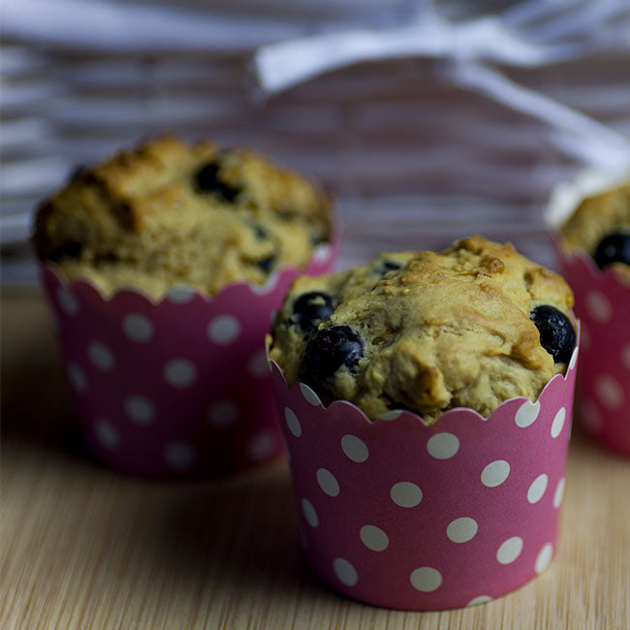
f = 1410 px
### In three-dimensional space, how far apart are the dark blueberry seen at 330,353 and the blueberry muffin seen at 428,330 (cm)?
~2.0 cm

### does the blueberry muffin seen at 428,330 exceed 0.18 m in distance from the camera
yes

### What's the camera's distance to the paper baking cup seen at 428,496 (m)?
~0.276 m

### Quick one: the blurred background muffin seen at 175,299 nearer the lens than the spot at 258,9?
yes

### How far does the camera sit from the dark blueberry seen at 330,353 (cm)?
~27.7 cm

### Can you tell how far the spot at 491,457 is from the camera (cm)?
~27.4 cm

